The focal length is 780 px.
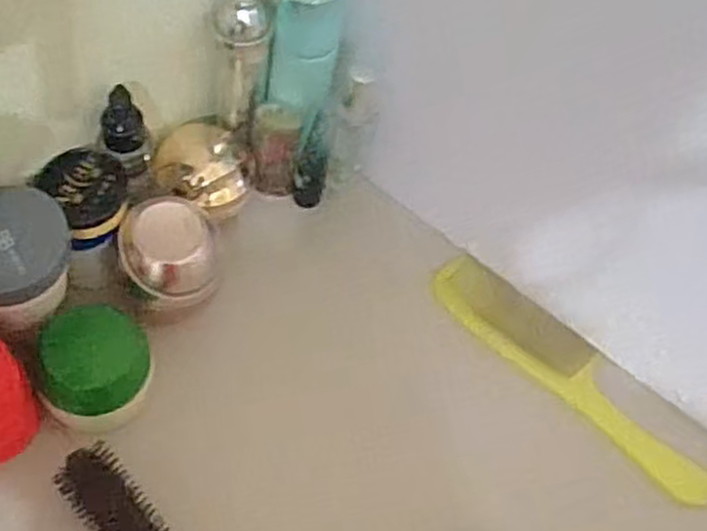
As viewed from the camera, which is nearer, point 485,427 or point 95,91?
point 95,91

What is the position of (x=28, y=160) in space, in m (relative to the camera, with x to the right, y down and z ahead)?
(-0.199, -0.066, 0.455)

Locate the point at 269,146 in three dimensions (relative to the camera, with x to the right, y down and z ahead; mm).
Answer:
(-62, -85, 564)

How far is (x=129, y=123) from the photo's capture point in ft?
1.587

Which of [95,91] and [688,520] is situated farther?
[688,520]

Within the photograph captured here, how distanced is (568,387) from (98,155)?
1.125 feet

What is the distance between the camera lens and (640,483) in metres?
0.531

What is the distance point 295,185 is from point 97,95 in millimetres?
168

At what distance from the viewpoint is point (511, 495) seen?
20.42 inches

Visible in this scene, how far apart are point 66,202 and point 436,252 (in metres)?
0.270

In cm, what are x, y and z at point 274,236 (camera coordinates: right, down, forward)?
(-6.1, -2.2, 58.7)

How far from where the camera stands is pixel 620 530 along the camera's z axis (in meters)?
0.518

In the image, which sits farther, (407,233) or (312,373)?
(407,233)

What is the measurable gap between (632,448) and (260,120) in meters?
0.324

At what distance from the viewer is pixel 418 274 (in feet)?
1.902

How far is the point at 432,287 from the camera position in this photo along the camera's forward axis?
0.579m

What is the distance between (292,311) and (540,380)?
0.170 m

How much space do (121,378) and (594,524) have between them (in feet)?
1.003

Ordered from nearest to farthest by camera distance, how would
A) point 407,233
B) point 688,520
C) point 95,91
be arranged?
point 95,91
point 688,520
point 407,233

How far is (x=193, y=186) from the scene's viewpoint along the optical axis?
55.0cm

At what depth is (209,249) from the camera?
495mm

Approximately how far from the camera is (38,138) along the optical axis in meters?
0.457

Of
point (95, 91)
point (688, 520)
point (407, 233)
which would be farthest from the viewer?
point (407, 233)
